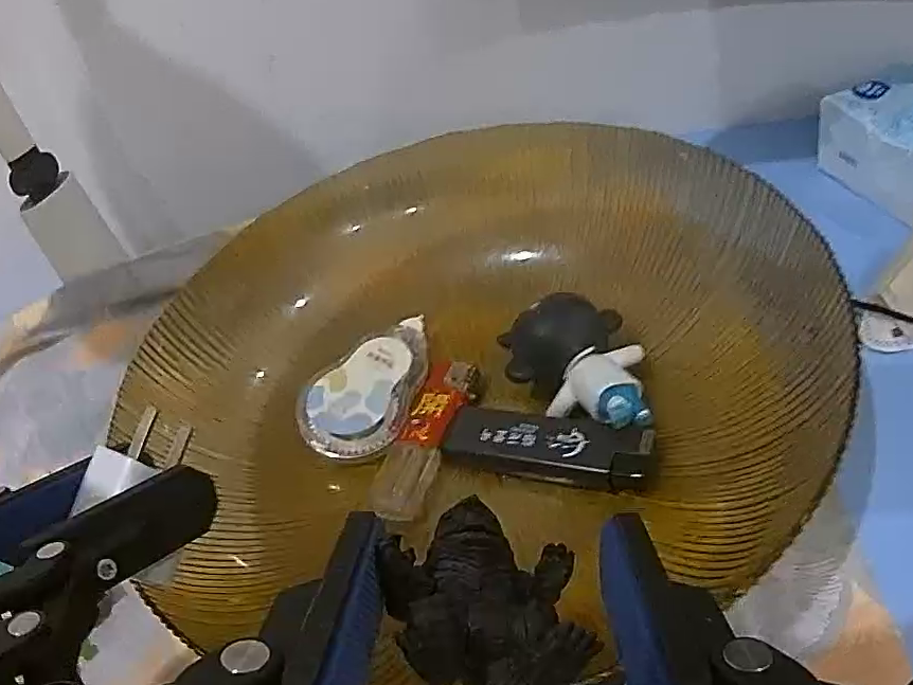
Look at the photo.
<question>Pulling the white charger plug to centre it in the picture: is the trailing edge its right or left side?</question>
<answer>Left</answer>
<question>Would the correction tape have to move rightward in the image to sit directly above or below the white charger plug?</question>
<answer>No</answer>
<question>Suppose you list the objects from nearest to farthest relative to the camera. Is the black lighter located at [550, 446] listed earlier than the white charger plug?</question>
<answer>No</answer>
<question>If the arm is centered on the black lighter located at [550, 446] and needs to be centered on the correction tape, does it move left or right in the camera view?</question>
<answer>Left</answer>
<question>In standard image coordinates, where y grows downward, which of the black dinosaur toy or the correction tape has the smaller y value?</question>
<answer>The correction tape</answer>
